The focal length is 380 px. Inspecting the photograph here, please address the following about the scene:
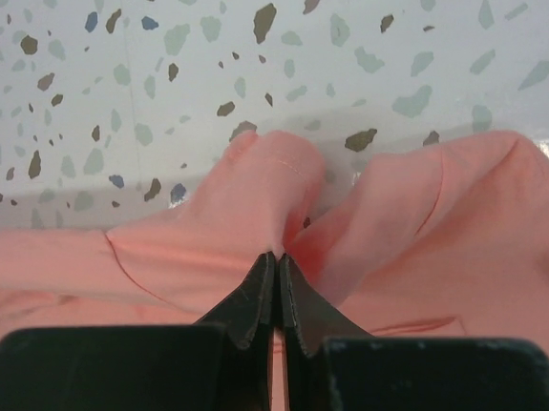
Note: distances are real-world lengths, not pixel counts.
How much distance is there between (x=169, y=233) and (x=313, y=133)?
0.104 m

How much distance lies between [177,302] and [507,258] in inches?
6.96

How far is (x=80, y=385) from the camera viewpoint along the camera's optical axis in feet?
0.100

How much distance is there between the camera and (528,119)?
0.189 meters

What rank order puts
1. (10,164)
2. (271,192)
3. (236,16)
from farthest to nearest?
1. (10,164)
2. (236,16)
3. (271,192)

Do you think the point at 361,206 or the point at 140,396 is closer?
the point at 140,396

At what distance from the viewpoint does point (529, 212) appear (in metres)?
0.184

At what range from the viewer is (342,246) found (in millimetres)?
200

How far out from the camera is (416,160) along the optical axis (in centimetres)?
19.2

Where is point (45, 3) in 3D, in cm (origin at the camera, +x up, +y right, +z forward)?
(16.7, -19.0, 31.7)

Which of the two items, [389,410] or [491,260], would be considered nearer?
[389,410]

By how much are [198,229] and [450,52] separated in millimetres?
164

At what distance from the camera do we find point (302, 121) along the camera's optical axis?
234 millimetres

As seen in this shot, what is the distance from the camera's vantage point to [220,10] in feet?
0.839

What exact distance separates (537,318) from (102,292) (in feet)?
0.775

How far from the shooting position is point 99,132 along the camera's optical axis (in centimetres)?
29.5

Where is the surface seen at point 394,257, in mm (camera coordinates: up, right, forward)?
(-29, 66, 203)

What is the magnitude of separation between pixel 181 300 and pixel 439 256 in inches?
5.61

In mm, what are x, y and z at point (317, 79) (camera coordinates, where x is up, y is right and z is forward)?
(76, 26, 230)

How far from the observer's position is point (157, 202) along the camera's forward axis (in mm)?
275

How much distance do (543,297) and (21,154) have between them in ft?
1.291

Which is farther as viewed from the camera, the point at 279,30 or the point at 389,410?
the point at 279,30

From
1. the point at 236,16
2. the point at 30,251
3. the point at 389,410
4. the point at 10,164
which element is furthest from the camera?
the point at 10,164
